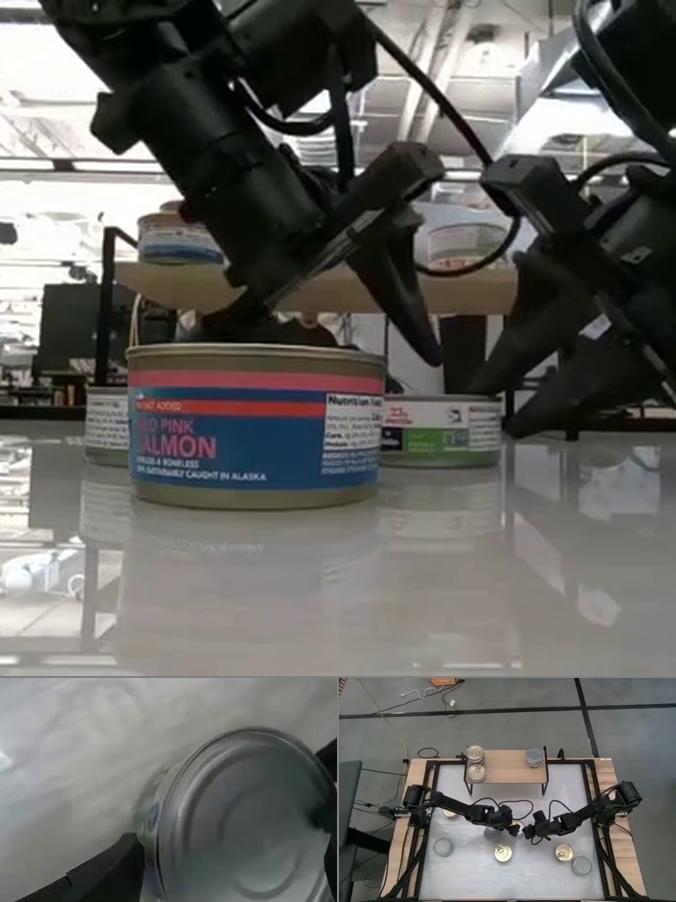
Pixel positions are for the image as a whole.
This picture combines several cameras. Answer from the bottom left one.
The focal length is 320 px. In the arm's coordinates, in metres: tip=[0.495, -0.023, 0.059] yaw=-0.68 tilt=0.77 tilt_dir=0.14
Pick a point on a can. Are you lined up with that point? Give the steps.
Can: at (240, 841)
Going straight down, the gripper lands at: (228, 850)
Offset right in the image ≈ 0.005 m
Offset up in the image ≈ 0.004 m
Image right, in the arm's axes = (cos(yaw), sin(yaw)) = (cos(-0.68), sin(-0.68)) = (0.778, -0.629)
Image up, in the arm's axes = (-sin(yaw), cos(yaw)) = (0.629, 0.778)
Move = offset right * image right + offset up * image up = 0.005 * (0.778, -0.629) + 0.004 * (0.629, 0.778) = (0.006, 0.000) m
New position = tip + move = (0.495, -0.023) + (0.006, 0.000) = (0.501, -0.023) m
Distance to move = sqrt(0.006^2 + 0.000^2) = 0.006 m
Lined up (within 0.02 m)? 0.006 < 0.02, so yes
